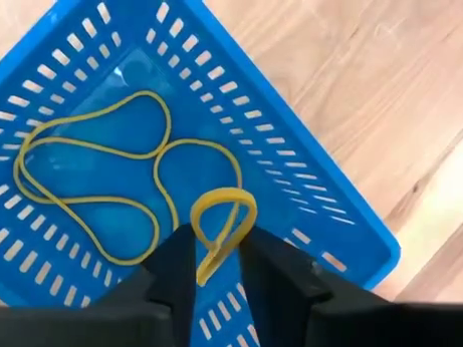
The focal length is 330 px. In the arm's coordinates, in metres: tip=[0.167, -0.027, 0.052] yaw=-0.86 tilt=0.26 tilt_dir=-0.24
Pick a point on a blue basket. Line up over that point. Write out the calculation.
Blue basket: at (106, 49)
Where the gripper would land: (179, 199)
Gap right in the picture ≈ -0.033 m
Gap up in the picture ≈ 0.069 m
Picture right, in the arm's axes = (cos(yaw), sin(yaw)) = (cos(-0.86), sin(-0.86)) = (0.652, -0.758)
Picture up, in the arm's axes = (-sin(yaw), cos(yaw)) = (0.758, 0.652)
Move = gap right · picture right + gap up · picture up = -0.033 · (0.652, -0.758) + 0.069 · (0.758, 0.652) = (0.031, 0.070) m
Goal = tip + move = (0.167, -0.027) + (0.031, 0.070) = (0.198, 0.043) m
Distance to move = √(0.031² + 0.070²) = 0.077 m
Lined up already (within 0.02 m)? 0.077 ≥ 0.02, so no
